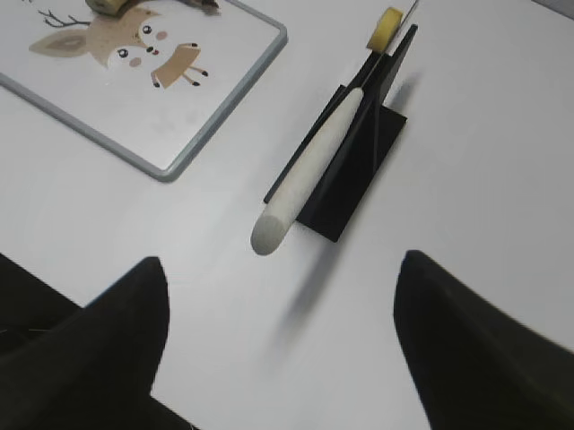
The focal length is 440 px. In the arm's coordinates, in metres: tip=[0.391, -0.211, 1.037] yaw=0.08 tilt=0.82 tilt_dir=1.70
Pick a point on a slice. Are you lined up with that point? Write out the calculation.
Slice: at (387, 27)
Where the gripper would land, going straight down: (293, 350)
Offset right in the image ~ 0.072 m
Offset up in the image ~ 0.212 m
Image right, in the arm's axes = (cos(yaw), sin(yaw)) = (cos(0.08), sin(0.08)) = (0.997, 0.080)
Image up, in the arm's axes = (-sin(yaw), cos(yaw)) = (-0.080, 0.997)
Move = offset right * image right + offset up * image up = 0.072 * (0.997, 0.080) + 0.212 * (-0.080, 0.997) = (0.055, 0.217) m
Goal = tip + move = (0.391, -0.211) + (0.055, 0.217) = (0.446, 0.006) m
Distance to move = sqrt(0.055**2 + 0.217**2) = 0.224 m
Lined up (within 0.02 m)? 0.224 >= 0.02, so no
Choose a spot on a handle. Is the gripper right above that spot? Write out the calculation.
Handle: at (309, 169)
Where the gripper would land, going straight down: (293, 350)
Offset right in the image ~ 0.013 m
Offset up in the image ~ 0.094 m
Image right, in the arm's axes = (cos(yaw), sin(yaw)) = (cos(0.08), sin(0.08)) = (0.997, 0.080)
Image up, in the arm's axes = (-sin(yaw), cos(yaw)) = (-0.080, 0.997)
Move = offset right * image right + offset up * image up = 0.013 * (0.997, 0.080) + 0.094 * (-0.080, 0.997) = (0.005, 0.095) m
Goal = tip + move = (0.391, -0.211) + (0.005, 0.095) = (0.396, -0.116) m
Distance to move = sqrt(0.005**2 + 0.095**2) = 0.095 m
Lined up (within 0.02 m)? 0.095 >= 0.02, so no
